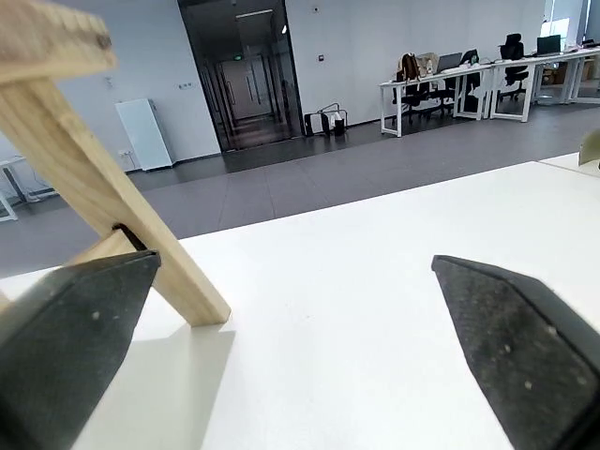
Measured from the camera, the stool leg seen at 103,187 is 16.4 cm away.
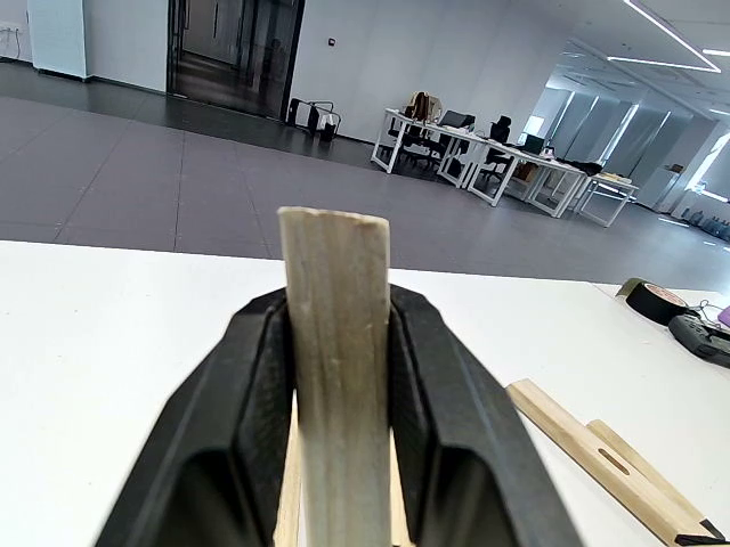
Measured from the camera, the leg seen at 337,341 is 7.7 cm away.
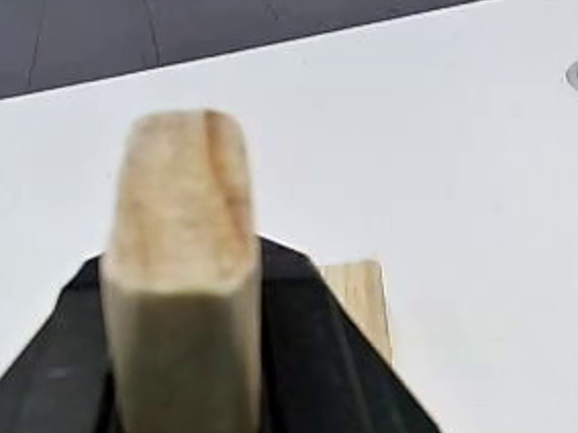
Measured from the camera, the point at 164,180 is 6.7 cm away.
